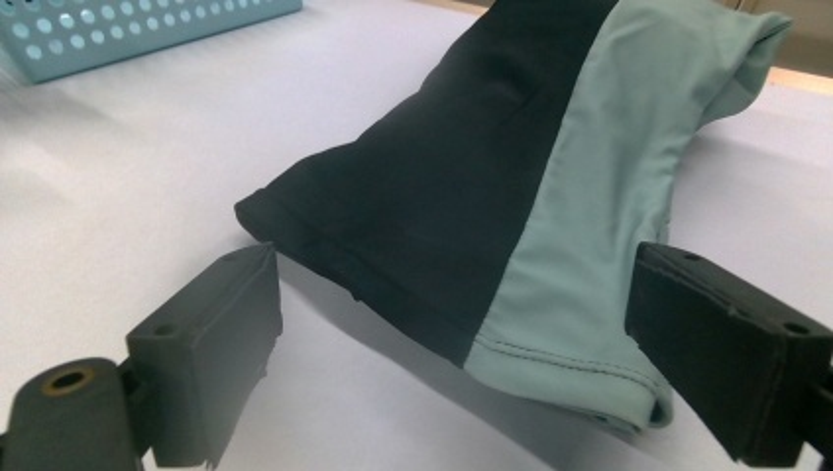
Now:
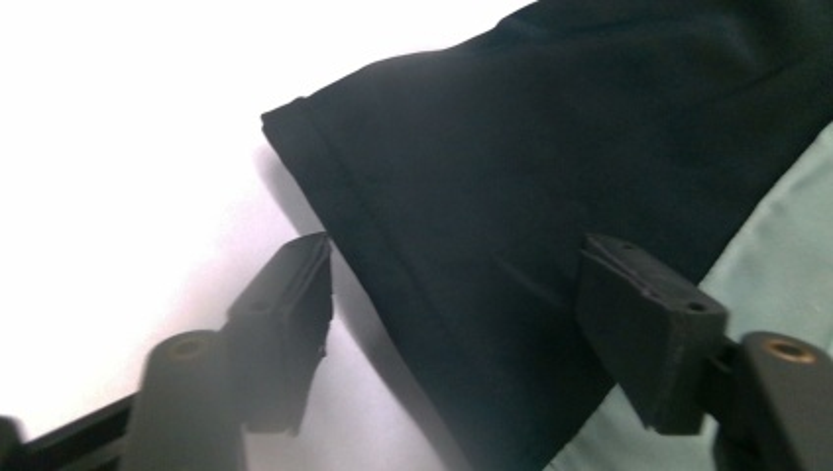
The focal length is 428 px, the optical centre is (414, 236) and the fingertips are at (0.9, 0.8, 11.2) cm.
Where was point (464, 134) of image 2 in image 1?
[370, 185]
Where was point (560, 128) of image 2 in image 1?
[428, 167]
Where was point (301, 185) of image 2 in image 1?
[269, 244]
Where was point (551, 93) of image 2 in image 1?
[416, 150]
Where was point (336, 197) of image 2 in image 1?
[297, 234]
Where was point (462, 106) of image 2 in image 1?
[364, 171]
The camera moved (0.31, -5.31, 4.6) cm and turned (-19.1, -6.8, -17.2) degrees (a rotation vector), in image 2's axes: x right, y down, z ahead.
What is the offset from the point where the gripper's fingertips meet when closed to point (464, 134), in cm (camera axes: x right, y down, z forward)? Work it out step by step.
Match in image 1: (370, 185)
Lens distortion: small
Without the rotation = (370, 185) rotated by (19.1, 6.8, 17.2) degrees = (460, 26)
Shift in y = 26 - 134 = -108 px
Pixels from centre = 26 - 236 = -210 px
Depth = (focal length · move down - pixels from centre · move ahead) / shift = (428 · (-5.31) - (-210) · 4.6) / (-108) = (-2272.68 - (-966)) / (-108) = -1306.68 / (-108) = 12.1 cm
Right of the camera = (x - centre x) · depth / focal length = (464 - 414) · 12.1 / 428 = 1.4 cm
Down from the camera = (y - centre y) · depth / focal length = (134 - 236) · 12.1 / 428 = -2.9 cm
From the fingertips = (right, down, depth) - fingertips = (1.4, -2.9, 12.1) - (0.9, 0.8, 11.2) = (0.5, -3.7, 0.9) cm
Would the fingertips close on that exact spot? no
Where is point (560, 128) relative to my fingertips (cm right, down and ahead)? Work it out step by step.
Match in image 1: (428, 167)
Lens distortion: small
Without the rotation = (428, 167) rotated by (19.1, 6.8, 17.2) degrees = (530, 23)
Shift in y = 23 - 128 = -105 px
Pixels from centre = 23 - 236 = -213 px
Depth = (focal length · move down - pixels from centre · move ahead) / shift = (428 · (-5.31) - (-213) · 4.6) / (-105) = (-2272.68 - (-979.8)) / (-105) = -1292.88 / (-105) = 12.3 cm
Right of the camera = (x - centre x) · depth / focal length = (560 - 414) · 12.3 / 428 = 4.2 cm
Down from the camera = (y - centre y) · depth / focal length = (128 - 236) · 12.3 / 428 = -3.1 cm
From the fingertips = (right, down, depth) - fingertips = (4.2, -3.1, 12.3) - (0.9, 0.8, 11.2) = (3.3, -3.9, 1.1) cm
Would the fingertips close on that exact spot? no
